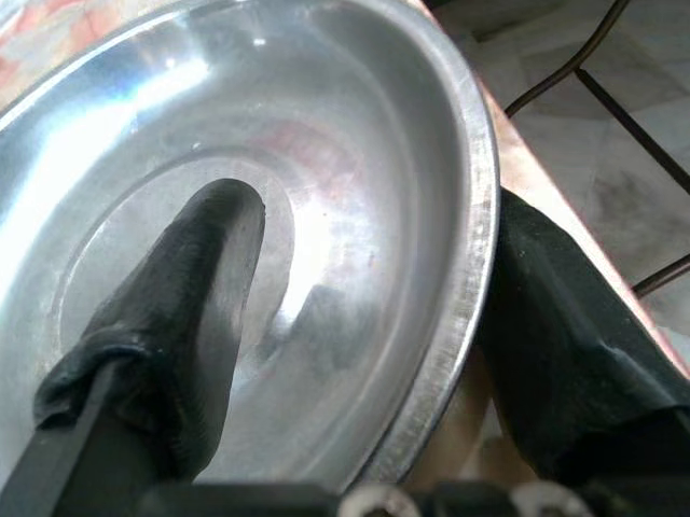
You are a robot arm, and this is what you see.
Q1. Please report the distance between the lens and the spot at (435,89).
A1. ~0.097 meters

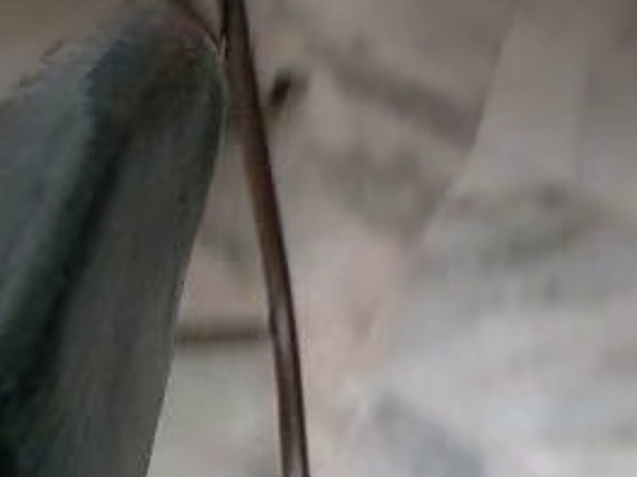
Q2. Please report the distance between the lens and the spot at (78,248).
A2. ~0.063 meters

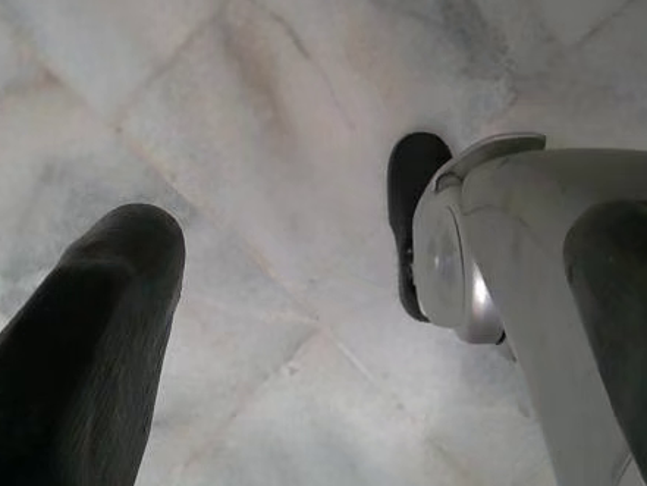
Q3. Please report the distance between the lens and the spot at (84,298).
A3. ~0.071 meters

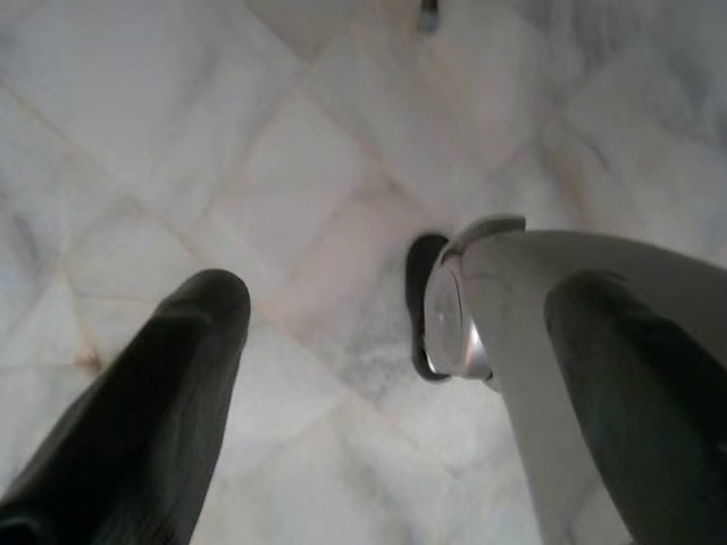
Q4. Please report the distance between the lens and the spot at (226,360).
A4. ~0.084 meters

